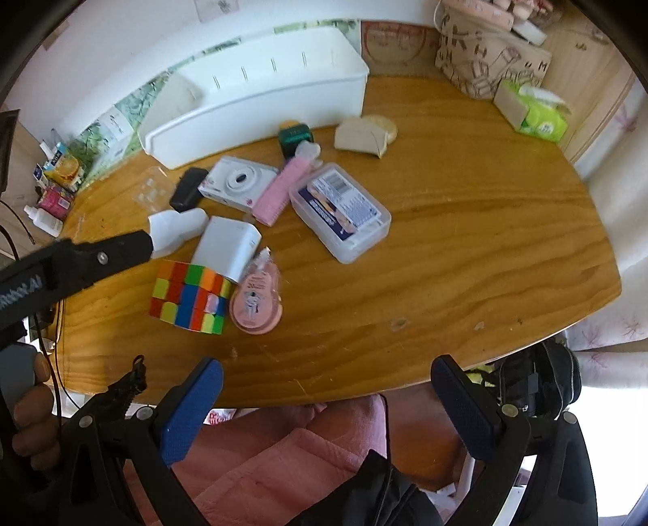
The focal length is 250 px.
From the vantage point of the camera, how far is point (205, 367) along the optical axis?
9.0 centimetres

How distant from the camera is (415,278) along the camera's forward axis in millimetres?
224

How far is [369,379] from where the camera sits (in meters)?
0.203

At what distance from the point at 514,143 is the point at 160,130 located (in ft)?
1.658

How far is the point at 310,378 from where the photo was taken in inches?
8.17

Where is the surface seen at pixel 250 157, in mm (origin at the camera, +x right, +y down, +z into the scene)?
(-100, -166, 282)

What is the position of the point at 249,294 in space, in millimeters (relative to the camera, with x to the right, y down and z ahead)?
(-69, 8, 214)

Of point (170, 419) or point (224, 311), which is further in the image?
point (224, 311)

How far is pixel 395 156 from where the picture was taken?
0.265 meters

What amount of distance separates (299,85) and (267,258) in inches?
7.69

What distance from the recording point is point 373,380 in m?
0.203

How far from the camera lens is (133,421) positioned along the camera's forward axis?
0.054 m

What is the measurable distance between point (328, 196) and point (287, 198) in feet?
0.161

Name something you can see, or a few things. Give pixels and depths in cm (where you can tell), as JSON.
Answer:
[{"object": "green tissue box", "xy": [535, 111]}, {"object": "cube", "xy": [188, 297], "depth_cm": 18.0}, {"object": "patterned bag", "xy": [486, 61]}]

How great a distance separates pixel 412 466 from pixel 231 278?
934 millimetres

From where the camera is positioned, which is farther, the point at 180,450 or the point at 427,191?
the point at 427,191

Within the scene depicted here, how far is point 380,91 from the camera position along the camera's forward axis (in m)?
0.306

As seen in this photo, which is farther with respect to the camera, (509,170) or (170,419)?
(509,170)
